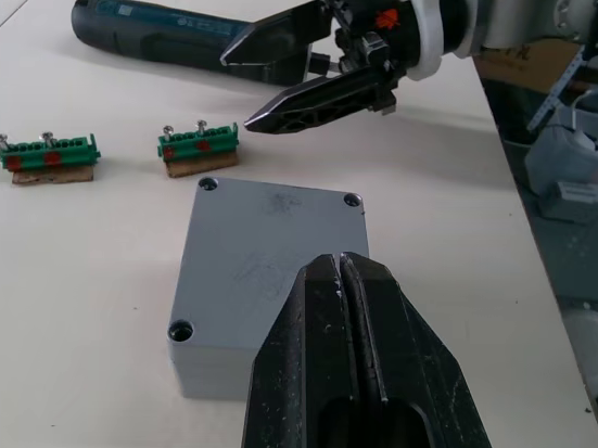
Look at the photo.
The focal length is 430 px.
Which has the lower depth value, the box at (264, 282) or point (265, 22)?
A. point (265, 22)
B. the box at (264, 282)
B. the box at (264, 282)
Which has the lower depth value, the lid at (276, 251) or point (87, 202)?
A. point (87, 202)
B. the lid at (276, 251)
B. the lid at (276, 251)
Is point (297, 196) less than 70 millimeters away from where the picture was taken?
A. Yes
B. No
B. No
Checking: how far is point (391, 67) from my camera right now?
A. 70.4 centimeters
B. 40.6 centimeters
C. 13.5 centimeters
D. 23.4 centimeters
D. 23.4 centimeters
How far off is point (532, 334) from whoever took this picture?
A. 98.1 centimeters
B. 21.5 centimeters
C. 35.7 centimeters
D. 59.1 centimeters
B. 21.5 centimeters
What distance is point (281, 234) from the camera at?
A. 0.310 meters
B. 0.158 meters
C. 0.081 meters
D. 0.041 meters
B. 0.158 meters
